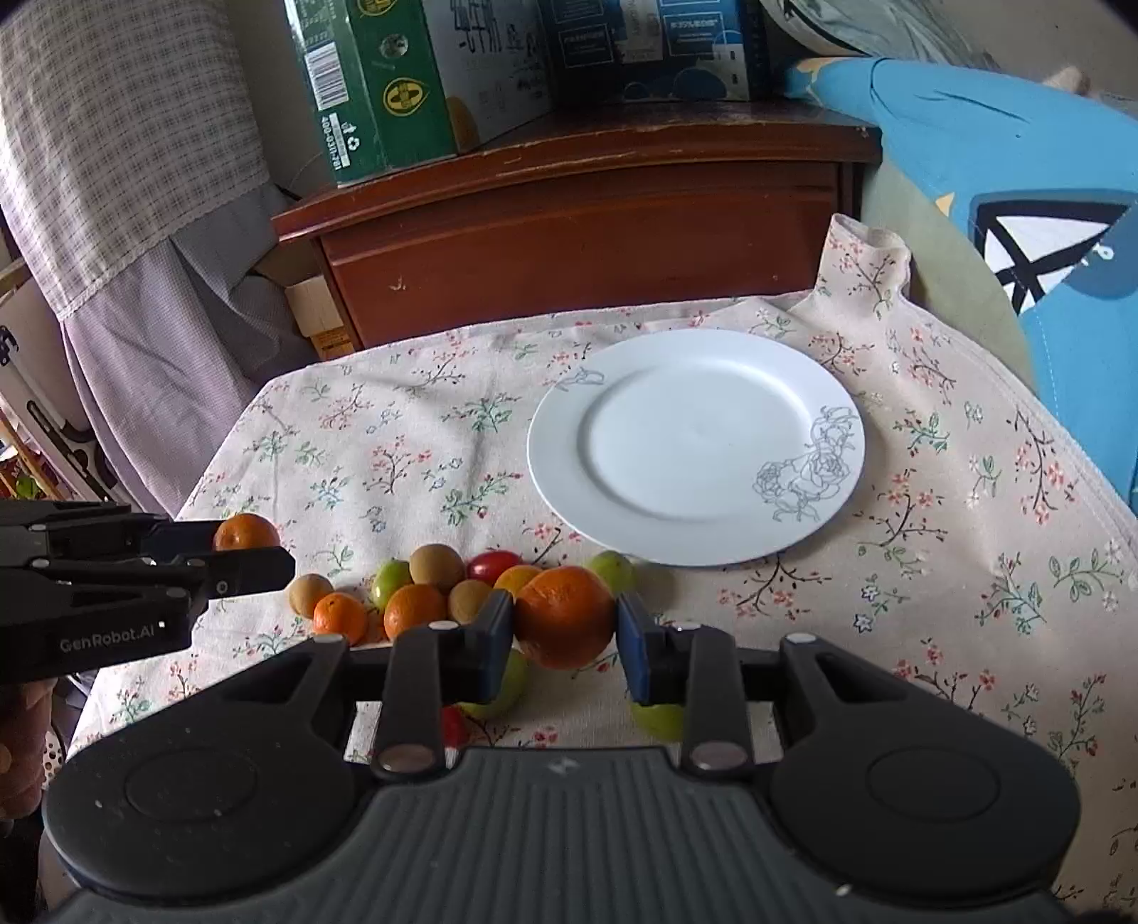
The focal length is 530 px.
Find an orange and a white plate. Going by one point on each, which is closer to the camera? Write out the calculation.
Orange: at (562, 614), depth: about 13.0 cm
White plate: at (689, 447), depth: about 31.1 cm
Depths: 13.0 < 31.1
Closer: orange
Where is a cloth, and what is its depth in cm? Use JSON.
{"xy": [978, 566], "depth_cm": 20.9}
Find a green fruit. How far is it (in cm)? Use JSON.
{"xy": [392, 576], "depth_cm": 26.1}
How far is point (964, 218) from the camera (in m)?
0.197
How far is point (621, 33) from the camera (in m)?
0.419
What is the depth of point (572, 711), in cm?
21.3
